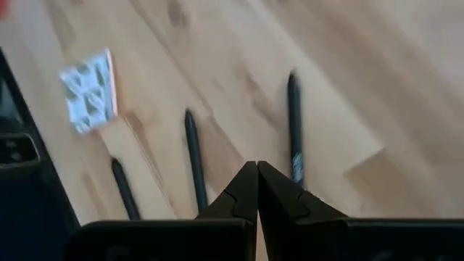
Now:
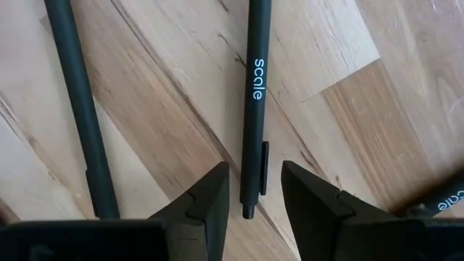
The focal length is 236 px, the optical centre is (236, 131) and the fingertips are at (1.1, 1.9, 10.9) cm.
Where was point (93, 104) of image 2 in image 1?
[203, 179]
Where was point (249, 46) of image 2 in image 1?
[291, 150]
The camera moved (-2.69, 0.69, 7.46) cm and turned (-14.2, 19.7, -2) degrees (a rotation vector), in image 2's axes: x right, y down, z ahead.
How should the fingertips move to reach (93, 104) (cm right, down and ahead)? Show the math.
In image 1: (203, 179)
Lens distortion: small, but the shift is too small to rely on once the turn is undone
Estimated depth ≈ 11.9 cm
Right of the camera = (x − centre x) × depth / focal length = (93 − 236) × 11.9 / 236 = -7.2 cm
Down from the camera = (y − centre y) × depth / focal length = (104 − 131) × 11.9 / 236 = -1.4 cm
From the fingertips = (right, down, depth) − fingertips = (-7.2, -1.4, 11.9) − (1.1, 1.9, 10.9) = (-8.3, -3.3, 1.0) cm
Between the fingers? no
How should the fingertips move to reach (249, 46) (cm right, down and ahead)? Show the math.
In image 1: (291, 150)
Lens distortion: small
Without the rotation = (291, 150) rotated by (14.2, -19.7, 2) degrees = (209, 91)
Parallax in y = 91 − 46 = 45 px
Pixels from centre = 91 − 131 = -40 px
Depth = (focal length × move down − pixels from centre × move ahead) / parallax = (236 × 0.69 − (-40) × 7.46) / 45 = (162.84 − (-298.4)) / 45 = 461.24 / 45 = 10.2 cm
Right of the camera = (x − centre x) × depth / focal length = (249 − 236) × 10.2 / 236 = 0.6 cm
Down from the camera = (y − centre y) × depth / focal length = (46 − 131) × 10.2 / 236 = -3.7 cm
From the fingertips = (right, down, depth) − fingertips = (0.6, -3.7, 10.2) − (1.1, 1.9, 10.9) = (-0.5, -5.6, -0.7) cm
Between the fingers? no
